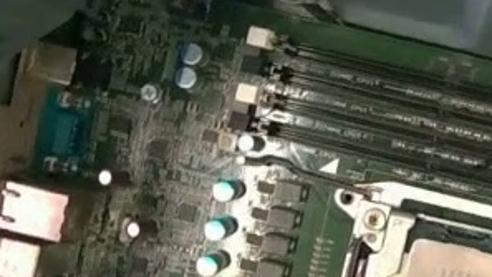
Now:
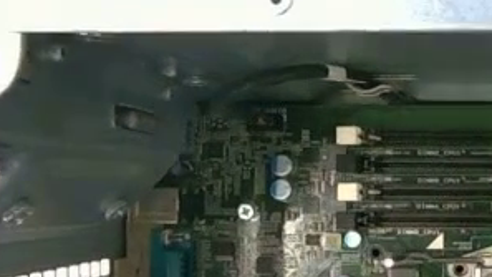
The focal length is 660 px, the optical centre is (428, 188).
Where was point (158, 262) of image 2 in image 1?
[49, 122]
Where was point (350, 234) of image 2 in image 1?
[244, 138]
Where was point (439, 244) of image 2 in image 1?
[332, 169]
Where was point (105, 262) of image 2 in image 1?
out of view
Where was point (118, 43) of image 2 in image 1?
out of view
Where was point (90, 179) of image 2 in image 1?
out of view
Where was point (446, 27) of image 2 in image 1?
out of view
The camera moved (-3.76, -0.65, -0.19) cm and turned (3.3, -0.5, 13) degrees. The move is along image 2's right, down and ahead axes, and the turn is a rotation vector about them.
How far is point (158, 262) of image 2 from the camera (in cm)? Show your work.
Match in image 1: (49, 122)
Lens distortion: too large to triangulate
Estimated depth ≈ 24.3 cm
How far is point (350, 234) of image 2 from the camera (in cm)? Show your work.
Match in image 1: (244, 138)
Lens distortion: small
With the camera's turn undone = (244, 138) rotated by (-3.3, 0.5, -13) degrees = (248, 218)
Parallax in x = 248 − 350 = -102 px
Pixels from centre = 248 − 428 = -180 px
Depth = (focal length × move right − pixels from centre × move ahead) ÷ parallax = (660 × (-3.76) − (-180) × (-0.19)) ÷ (-102) = (-2481.6 − 34.2) ÷ (-102) = -2515.8 ÷ (-102) = 24.7 cm
